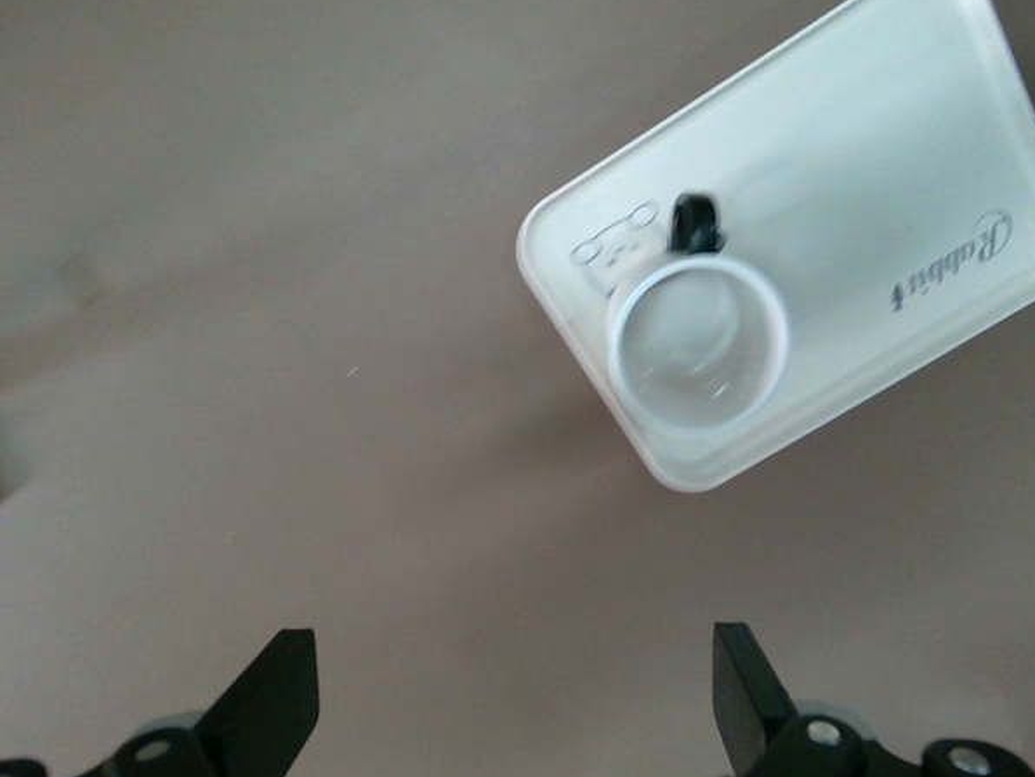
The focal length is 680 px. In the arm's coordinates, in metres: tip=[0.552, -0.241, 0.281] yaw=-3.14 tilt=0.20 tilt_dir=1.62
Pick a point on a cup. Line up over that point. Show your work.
Cup: at (697, 322)
Spot straight below the gripper: (540, 356)
Offset right in the image ≈ 0.102 m
Offset up in the image ≈ 0.021 m
Image right, in the arm's axes = (cos(yaw), sin(yaw)) = (cos(-3.14), sin(-3.14)) = (-1.000, -0.002)
Image up, in the arm's axes = (-sin(yaw), cos(yaw)) = (0.002, -1.000)
Move = offset right · image right + offset up · image up = 0.102 · (-1.000, -0.002) + 0.021 · (0.002, -1.000) = (-0.102, -0.021) m
New position = tip + move = (0.552, -0.241) + (-0.102, -0.021) = (0.450, -0.262) m
Length of the move = √((-0.102)² + (-0.021)²) = 0.104 m
Lined up before the move (within 0.02 m)? 0.104 ≥ 0.02, so no
